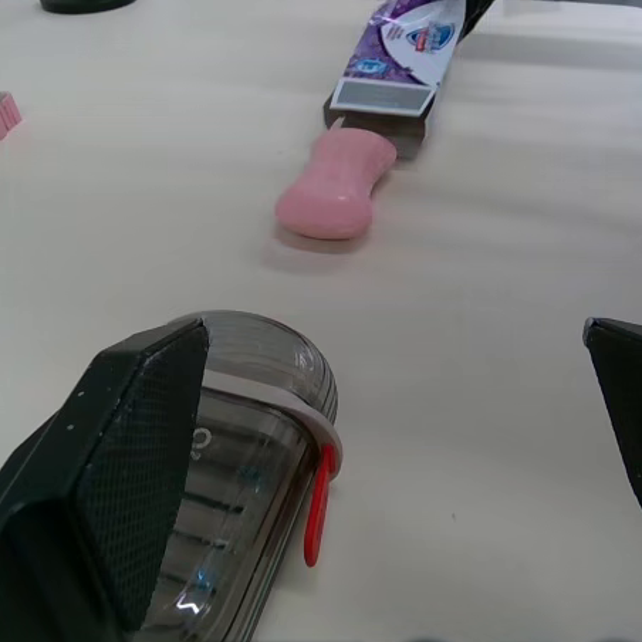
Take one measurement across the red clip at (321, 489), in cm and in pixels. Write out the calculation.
Real size ~ 3.3 cm
Endpoints: (307, 564), (330, 447)
Size in the image = sqrt((330 - 307)**2 + (564 - 447)**2) = 119 px
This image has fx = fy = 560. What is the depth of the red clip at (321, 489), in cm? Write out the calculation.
Distance from the camera = focal length * real size / size in the image = 560 * 3.3 / 119 = 15.5 cm
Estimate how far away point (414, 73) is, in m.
0.35
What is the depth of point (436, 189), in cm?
31.9
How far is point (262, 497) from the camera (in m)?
0.15
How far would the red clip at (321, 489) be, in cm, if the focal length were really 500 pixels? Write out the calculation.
Distance from the camera = focal length * real size / size in the image = 500 * 3.3 / 119 = 13.9 cm
